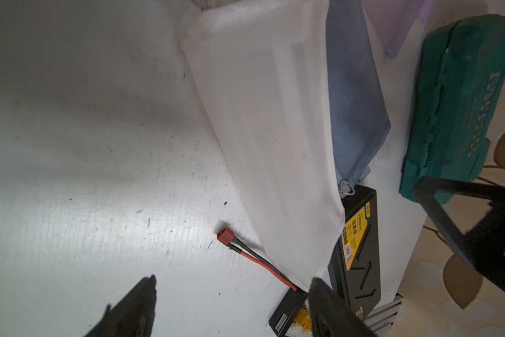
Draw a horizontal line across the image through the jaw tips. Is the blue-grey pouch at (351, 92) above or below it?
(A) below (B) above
(B) above
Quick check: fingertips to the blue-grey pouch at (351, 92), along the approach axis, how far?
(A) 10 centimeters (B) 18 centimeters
(B) 18 centimeters
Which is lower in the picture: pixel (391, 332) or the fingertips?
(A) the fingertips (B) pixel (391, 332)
(B) pixel (391, 332)
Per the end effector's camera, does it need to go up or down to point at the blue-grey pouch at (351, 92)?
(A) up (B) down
(A) up
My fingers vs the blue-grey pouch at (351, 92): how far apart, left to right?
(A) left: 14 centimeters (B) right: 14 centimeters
(B) right: 14 centimeters
